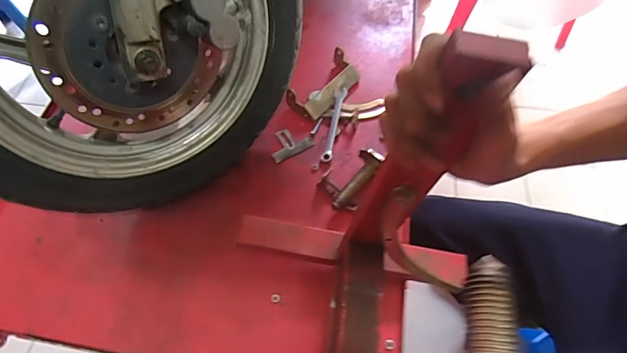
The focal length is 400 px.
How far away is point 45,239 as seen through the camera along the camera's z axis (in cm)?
55.2

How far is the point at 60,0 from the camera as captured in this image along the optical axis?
1.137 feet

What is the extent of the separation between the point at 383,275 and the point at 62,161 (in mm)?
405

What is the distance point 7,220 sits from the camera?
22.09 inches

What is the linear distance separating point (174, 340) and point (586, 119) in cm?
49.1

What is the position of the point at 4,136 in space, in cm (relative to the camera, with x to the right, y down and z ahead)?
(-31.3, -4.1, 39.4)

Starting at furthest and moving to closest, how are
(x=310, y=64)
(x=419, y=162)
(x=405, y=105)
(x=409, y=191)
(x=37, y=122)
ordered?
1. (x=310, y=64)
2. (x=37, y=122)
3. (x=409, y=191)
4. (x=419, y=162)
5. (x=405, y=105)

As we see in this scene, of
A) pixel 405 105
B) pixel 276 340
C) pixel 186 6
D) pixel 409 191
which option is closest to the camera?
pixel 405 105

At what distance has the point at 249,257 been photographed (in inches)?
21.13

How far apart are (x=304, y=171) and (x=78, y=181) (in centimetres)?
30.5

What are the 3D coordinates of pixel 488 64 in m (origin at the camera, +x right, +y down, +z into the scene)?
(0.087, -0.056, 0.204)

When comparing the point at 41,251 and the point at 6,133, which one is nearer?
the point at 6,133

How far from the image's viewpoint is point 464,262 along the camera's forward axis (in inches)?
20.32

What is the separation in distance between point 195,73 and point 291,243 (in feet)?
0.772

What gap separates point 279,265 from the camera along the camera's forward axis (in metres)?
0.528

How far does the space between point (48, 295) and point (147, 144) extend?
23.6 centimetres

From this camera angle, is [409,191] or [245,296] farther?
[245,296]

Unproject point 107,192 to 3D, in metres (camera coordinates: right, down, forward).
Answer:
(-0.253, 0.020, 0.484)

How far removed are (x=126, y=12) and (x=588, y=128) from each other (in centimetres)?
39.5

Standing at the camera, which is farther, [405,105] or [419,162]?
[419,162]

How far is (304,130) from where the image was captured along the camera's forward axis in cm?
66.2

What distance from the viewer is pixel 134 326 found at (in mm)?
498

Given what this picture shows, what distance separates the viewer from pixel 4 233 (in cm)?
55.3
